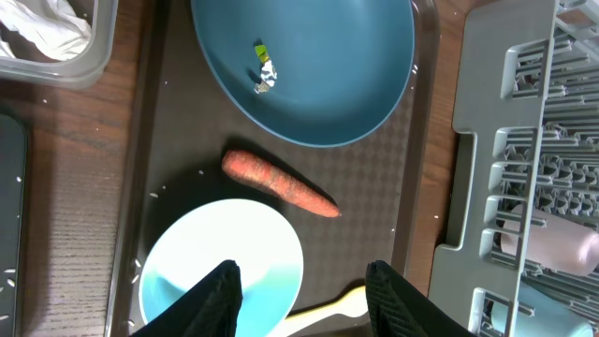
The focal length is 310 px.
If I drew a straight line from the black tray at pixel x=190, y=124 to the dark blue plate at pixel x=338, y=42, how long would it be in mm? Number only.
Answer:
166
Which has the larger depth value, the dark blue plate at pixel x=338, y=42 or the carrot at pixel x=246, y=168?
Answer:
dark blue plate
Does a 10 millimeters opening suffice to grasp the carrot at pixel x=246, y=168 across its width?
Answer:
no
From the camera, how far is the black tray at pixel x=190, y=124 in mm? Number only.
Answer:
244
